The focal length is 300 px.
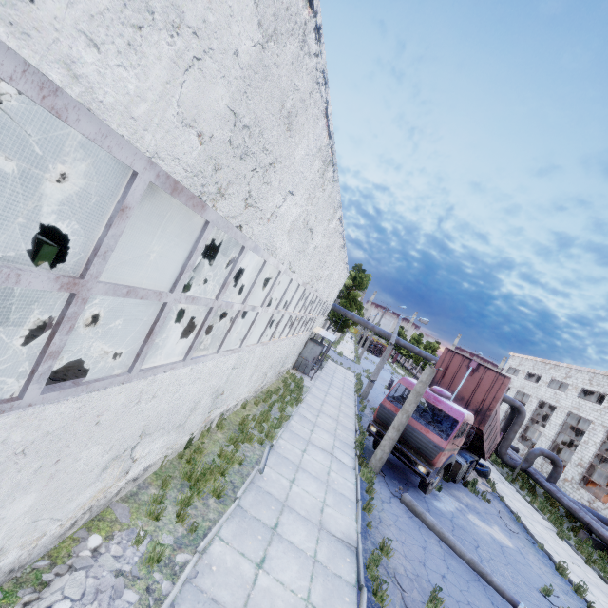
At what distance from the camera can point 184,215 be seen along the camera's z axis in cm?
2725

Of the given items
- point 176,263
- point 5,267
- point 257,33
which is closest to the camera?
point 5,267

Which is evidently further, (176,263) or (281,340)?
(176,263)

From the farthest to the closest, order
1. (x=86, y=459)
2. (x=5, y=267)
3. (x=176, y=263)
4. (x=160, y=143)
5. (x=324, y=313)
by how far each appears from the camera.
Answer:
1. (x=324, y=313)
2. (x=176, y=263)
3. (x=86, y=459)
4. (x=160, y=143)
5. (x=5, y=267)

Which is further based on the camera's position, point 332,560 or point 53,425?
point 332,560

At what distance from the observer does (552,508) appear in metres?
19.2

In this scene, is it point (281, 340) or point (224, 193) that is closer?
point (224, 193)

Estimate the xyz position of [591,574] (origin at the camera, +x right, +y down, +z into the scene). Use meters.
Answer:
(12.52, 11.77, 13.24)

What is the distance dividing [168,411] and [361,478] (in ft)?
26.7

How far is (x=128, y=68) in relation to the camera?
6.91 ft

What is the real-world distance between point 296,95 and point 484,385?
1456 centimetres

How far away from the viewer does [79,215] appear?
13.7m

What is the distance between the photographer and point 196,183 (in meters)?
3.28

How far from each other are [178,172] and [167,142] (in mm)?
318

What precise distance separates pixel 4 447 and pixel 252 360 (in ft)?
22.4

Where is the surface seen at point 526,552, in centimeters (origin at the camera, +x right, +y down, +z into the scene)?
(880, 981, 1201)

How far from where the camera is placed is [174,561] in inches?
194

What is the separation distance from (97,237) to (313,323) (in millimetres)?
17388

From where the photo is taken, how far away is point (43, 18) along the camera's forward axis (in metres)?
1.61

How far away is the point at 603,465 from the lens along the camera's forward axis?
39844 millimetres

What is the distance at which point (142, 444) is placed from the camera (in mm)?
5242

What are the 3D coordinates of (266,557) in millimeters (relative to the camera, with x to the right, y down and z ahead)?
(-724, 4886, 5867)

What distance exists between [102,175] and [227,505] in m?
23.9
